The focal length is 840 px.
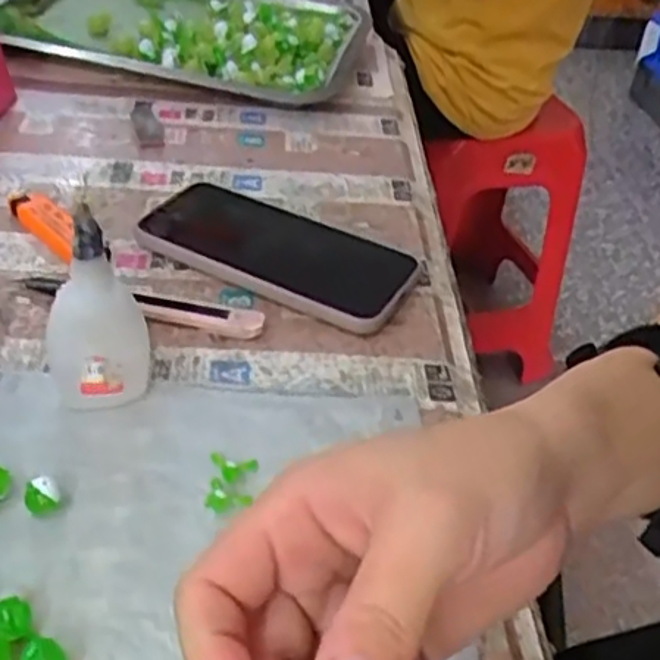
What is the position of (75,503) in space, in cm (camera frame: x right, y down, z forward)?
(-10.8, 7.3, 35.1)

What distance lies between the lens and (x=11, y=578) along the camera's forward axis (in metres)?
0.316

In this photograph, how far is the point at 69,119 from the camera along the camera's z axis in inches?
24.93

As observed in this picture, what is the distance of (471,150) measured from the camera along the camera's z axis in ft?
4.412

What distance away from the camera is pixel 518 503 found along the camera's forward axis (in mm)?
206

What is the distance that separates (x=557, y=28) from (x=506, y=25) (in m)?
0.078

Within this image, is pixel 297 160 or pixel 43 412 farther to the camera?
pixel 297 160

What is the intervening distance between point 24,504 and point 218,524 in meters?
0.081

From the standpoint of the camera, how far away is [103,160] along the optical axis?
579mm

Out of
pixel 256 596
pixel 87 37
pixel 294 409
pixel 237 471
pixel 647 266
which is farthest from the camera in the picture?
pixel 647 266

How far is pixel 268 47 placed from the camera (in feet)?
2.283

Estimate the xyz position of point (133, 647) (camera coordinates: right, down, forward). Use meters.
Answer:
(-0.071, 0.114, 0.300)

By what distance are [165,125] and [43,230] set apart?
169mm

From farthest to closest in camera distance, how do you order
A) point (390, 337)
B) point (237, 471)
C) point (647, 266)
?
point (647, 266)
point (390, 337)
point (237, 471)

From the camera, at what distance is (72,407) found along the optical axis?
0.389 metres

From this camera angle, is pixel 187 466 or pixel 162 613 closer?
pixel 162 613

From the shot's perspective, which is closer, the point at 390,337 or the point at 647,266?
the point at 390,337

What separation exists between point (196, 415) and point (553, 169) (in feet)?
3.920

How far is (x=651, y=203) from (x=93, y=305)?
8.023 ft

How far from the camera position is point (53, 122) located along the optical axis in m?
0.633

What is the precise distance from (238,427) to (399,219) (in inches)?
8.48

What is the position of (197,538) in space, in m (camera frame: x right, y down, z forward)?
(-0.054, 0.086, 0.343)

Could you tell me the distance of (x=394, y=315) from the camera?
18.36 inches
